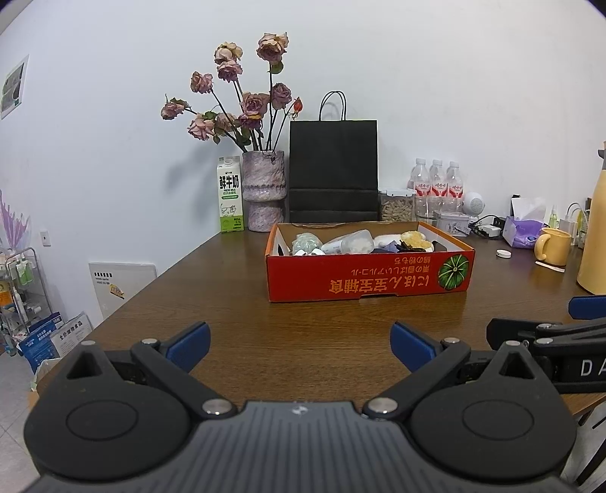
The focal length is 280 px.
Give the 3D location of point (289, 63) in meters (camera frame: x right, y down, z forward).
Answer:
(-0.036, -0.635, 0.789)

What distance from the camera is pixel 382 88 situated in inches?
30.97

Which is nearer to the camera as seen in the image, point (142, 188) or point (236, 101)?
point (236, 101)

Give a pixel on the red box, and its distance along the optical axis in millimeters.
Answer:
(369, 273), 397 millimeters

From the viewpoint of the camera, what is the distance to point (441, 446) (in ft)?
0.137

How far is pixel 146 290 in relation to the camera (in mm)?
457

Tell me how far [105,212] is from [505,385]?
4.378 feet

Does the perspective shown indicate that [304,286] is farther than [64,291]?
No

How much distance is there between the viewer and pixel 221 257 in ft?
2.061

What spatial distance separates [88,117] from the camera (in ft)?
2.910

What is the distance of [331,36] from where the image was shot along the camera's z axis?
0.745 m

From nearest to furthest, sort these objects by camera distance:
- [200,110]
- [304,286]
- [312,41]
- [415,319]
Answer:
[415,319], [304,286], [312,41], [200,110]

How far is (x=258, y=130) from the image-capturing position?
2.383 feet

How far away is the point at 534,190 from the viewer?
2.661 ft

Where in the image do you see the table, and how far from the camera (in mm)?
(235, 303), 414 mm

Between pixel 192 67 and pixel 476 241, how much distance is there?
1.113m

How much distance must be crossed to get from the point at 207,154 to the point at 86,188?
0.651 meters

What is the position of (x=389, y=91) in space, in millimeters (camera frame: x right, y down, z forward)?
(293, -533, 788)

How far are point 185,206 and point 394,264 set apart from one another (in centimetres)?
82.7
